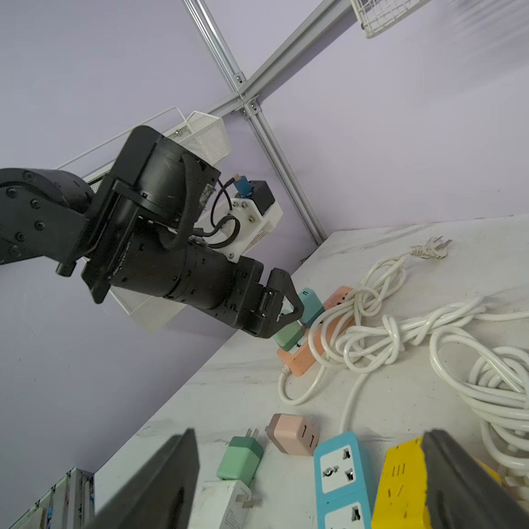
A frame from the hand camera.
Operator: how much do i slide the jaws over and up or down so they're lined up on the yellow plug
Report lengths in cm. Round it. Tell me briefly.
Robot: Just 6 cm right and 14 cm down.
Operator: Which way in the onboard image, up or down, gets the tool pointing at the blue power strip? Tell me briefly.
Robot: Down in the wrist-cam view.
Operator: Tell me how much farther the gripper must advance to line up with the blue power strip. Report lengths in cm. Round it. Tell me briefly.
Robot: Something like 10 cm.
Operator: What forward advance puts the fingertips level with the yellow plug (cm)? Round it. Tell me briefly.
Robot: It's 5 cm.
